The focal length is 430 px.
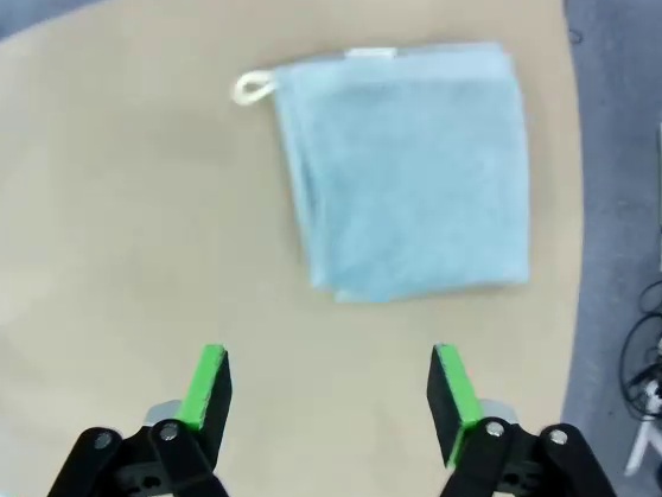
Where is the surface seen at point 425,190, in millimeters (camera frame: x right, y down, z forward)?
(68, -42, 303)

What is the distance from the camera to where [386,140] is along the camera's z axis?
298 millimetres

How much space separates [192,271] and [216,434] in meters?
0.254

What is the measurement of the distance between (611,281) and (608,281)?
1.5 centimetres

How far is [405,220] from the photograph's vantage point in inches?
12.10

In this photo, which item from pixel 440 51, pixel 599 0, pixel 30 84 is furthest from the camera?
pixel 599 0

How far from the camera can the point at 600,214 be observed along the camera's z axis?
119.8 cm

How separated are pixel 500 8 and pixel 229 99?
233mm

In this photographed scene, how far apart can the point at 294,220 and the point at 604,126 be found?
1259mm

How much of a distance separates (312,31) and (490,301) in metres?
0.263

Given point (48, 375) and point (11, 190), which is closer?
point (11, 190)

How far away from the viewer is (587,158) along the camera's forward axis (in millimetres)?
1166

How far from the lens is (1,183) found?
0.344 meters

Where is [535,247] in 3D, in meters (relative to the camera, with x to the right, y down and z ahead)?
(0.172, -0.002, 0.334)

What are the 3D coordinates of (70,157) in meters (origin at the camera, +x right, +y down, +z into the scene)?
(-0.236, -0.084, 0.336)

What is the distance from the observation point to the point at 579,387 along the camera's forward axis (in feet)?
4.328

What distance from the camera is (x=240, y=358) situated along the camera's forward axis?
1.204ft

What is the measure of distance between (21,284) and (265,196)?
28.1cm

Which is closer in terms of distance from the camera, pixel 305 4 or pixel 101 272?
pixel 305 4

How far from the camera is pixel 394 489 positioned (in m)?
0.389

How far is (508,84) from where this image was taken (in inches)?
11.17

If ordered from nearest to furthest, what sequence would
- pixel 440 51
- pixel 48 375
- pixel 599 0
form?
pixel 440 51 < pixel 48 375 < pixel 599 0

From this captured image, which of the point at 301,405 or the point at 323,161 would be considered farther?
the point at 301,405
